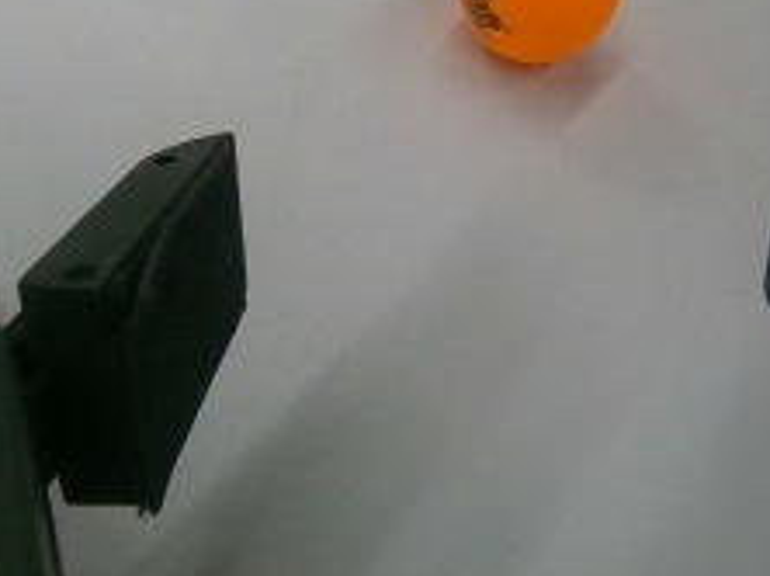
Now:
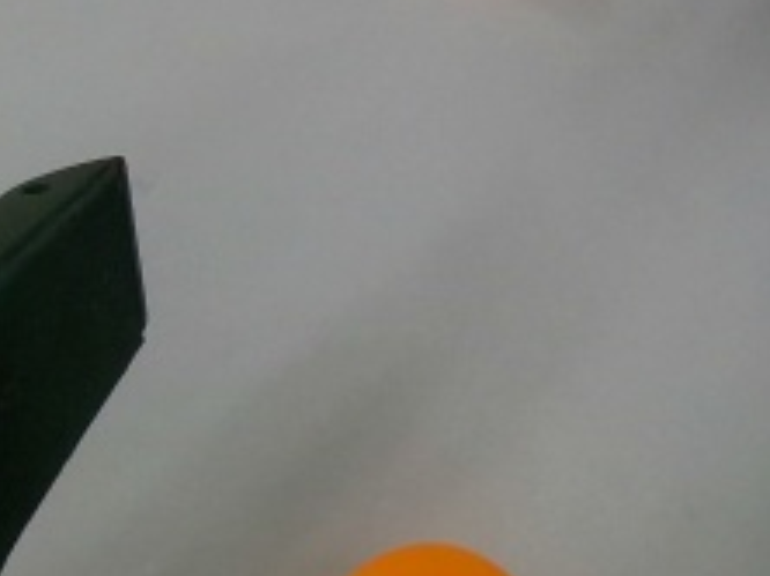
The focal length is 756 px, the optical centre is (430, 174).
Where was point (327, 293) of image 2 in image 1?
out of view
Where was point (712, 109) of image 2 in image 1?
out of view
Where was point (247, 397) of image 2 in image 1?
out of view
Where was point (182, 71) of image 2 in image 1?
out of view
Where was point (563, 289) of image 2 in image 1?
out of view
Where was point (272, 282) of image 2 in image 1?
out of view
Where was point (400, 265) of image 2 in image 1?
out of view
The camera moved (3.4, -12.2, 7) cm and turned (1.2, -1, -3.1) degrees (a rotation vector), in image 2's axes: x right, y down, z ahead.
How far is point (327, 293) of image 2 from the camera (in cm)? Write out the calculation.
Match in image 1: out of view, so can't triangulate
Estimated depth ≈ 17.8 cm
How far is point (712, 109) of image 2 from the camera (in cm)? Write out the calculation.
Match in image 1: out of view, so can't triangulate
Estimated depth ≈ 24.1 cm
